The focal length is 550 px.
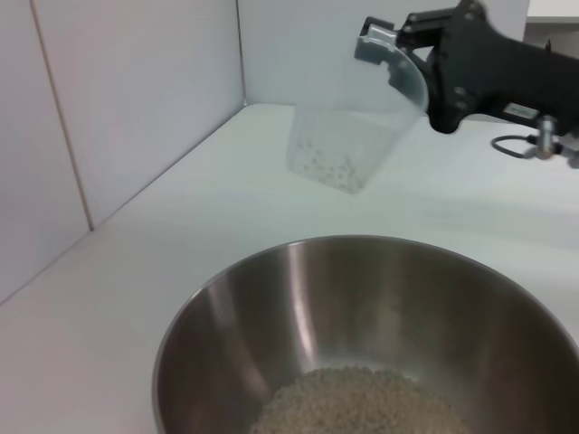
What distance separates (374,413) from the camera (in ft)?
1.201

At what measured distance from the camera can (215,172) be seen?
0.687 meters

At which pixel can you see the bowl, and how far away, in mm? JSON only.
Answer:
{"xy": [362, 288], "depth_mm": 404}

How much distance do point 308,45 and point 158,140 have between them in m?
0.288

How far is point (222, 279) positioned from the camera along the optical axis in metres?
0.369

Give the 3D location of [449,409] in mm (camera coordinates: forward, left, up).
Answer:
(364, -109, -125)

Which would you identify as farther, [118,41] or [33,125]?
[118,41]

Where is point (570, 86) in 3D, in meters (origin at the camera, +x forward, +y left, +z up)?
(0.375, -0.193, 0.090)

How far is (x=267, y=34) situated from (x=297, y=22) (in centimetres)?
5.2

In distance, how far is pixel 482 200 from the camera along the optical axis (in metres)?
0.600

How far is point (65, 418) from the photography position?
380 millimetres

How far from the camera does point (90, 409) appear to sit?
0.385m

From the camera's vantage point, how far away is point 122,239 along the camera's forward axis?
56.5 centimetres

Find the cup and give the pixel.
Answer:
(347, 136)

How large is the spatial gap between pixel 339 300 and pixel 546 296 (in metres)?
0.186

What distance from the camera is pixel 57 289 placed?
1.637ft

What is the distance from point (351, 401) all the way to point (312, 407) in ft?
0.088

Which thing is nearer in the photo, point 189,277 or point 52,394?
point 52,394

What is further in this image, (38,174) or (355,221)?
(355,221)
